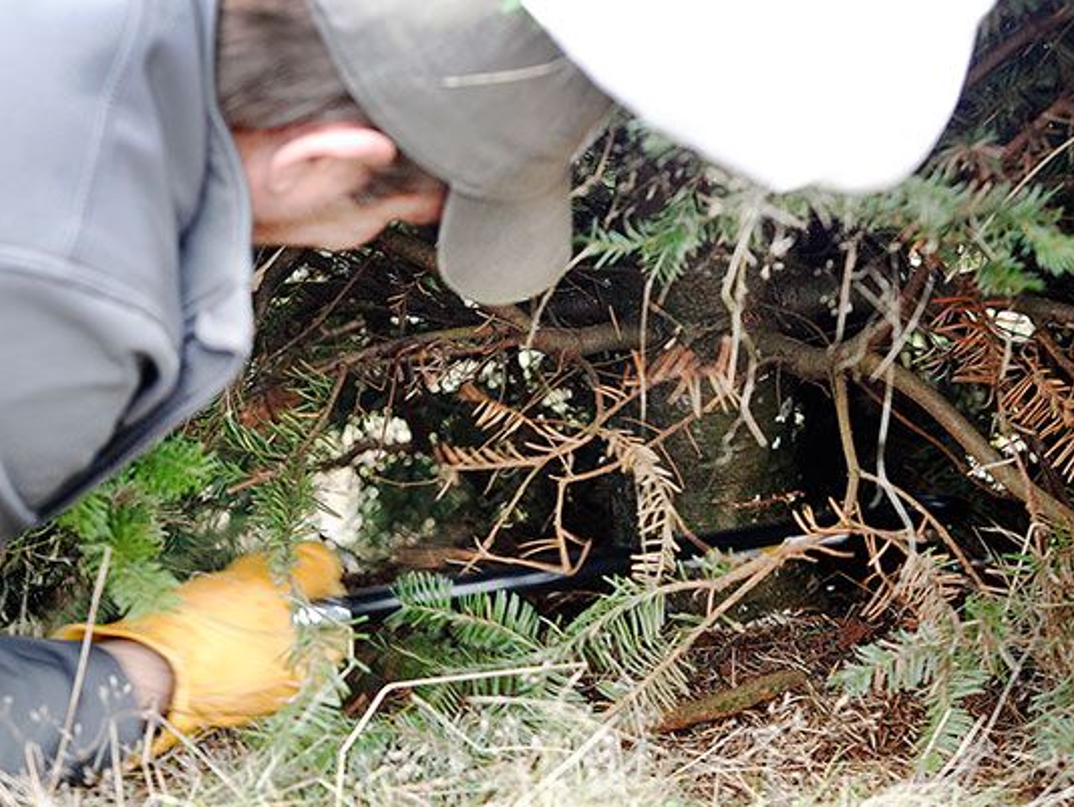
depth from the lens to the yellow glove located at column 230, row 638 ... 1217 mm
